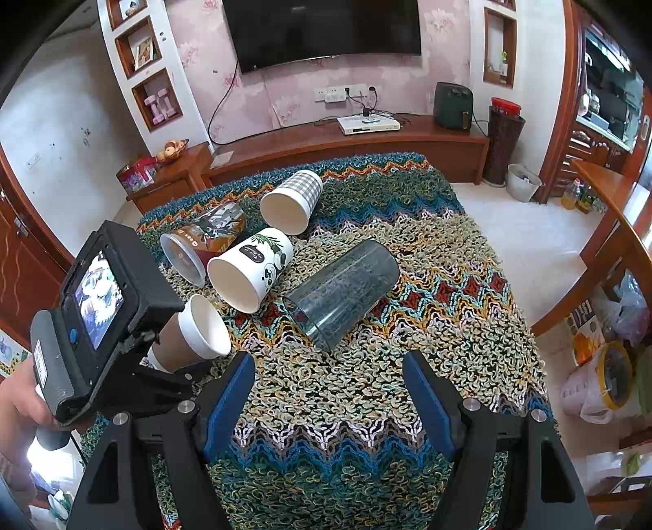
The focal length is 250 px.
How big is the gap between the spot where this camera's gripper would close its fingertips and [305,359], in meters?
0.122

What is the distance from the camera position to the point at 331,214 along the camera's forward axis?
35.7 cm

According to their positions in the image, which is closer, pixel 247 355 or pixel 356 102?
pixel 247 355

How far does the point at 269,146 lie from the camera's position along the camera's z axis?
121.8 centimetres

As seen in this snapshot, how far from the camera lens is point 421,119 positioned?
1.260 m

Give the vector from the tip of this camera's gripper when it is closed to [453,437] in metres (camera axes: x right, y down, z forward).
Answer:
(0.038, 0.011, -0.066)

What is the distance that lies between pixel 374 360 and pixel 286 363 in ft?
0.286

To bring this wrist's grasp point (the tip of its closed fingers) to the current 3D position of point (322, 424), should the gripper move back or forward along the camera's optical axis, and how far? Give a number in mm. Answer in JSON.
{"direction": "forward", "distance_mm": 77}

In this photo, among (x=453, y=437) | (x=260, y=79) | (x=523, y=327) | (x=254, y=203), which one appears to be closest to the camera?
(x=453, y=437)

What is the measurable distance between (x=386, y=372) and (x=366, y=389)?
0.079 feet

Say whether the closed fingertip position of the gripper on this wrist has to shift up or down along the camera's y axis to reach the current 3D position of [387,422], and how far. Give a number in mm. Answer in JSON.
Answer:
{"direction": "down", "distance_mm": 85}

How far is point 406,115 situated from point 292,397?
1.732m

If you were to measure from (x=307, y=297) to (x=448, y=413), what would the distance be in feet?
0.494

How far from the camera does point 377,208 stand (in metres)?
0.356

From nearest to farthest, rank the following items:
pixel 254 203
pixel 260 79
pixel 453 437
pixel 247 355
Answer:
1. pixel 453 437
2. pixel 247 355
3. pixel 254 203
4. pixel 260 79

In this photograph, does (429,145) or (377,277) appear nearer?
(377,277)

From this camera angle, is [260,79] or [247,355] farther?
[260,79]

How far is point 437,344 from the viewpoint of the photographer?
233mm

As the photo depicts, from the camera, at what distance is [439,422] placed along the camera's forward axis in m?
0.072

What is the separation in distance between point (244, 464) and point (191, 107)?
1694 millimetres

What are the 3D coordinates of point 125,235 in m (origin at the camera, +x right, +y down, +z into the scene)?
(-0.142, -0.037, 0.129)

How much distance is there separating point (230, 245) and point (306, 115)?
140.9 cm

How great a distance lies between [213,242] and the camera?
29.2 centimetres

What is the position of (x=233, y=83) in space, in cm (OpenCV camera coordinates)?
(-57.8, -122.5, 105.1)

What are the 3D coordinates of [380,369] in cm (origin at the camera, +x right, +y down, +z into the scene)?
(4.8, 7.7, 22.8)

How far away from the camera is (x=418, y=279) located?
0.277 meters

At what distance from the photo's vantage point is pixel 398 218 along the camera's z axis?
33.8 cm
